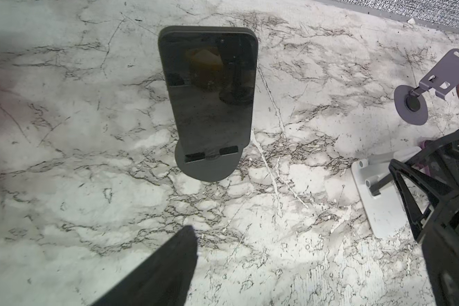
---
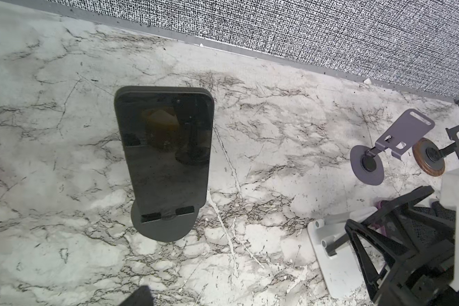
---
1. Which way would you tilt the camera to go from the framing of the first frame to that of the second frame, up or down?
Up.
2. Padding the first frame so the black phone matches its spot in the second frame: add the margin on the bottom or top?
Top.
